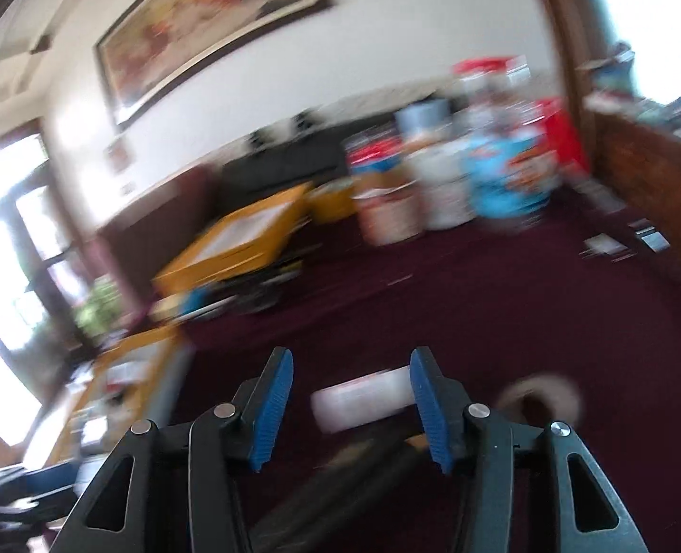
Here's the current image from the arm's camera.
Need depth of the markers at pixel column 346, row 482 from the camera. Say it as you would aloud.
Answer: fifteen centimetres
In three-dimensional space, how far apart are the markers at pixel column 346, row 482 and the white bottle at pixel column 360, row 404? Say it as you would aloud.
Answer: six centimetres
What's farther from the viewpoint: the surface at column 343, row 64 or the white bottle at pixel column 360, row 404?
Answer: the surface at column 343, row 64
Distance to the surface at column 125, row 169 exceeds distance to the surface at column 497, row 138 by how much? Say it as you would aloud.
Answer: one hundred fifty-seven centimetres
Depth-wise, the surface at column 191, row 340 or the surface at column 296, row 166: which comes first?
Answer: the surface at column 191, row 340
How far is the surface at column 191, row 340 to the surface at column 343, row 64? Say it as you would aloud.
Answer: one hundred fifty-eight centimetres
Tell me how far into the scene the surface at column 104, row 380 sits, measured from the camera. Say it as you would aloud.
Answer: thirty-one centimetres
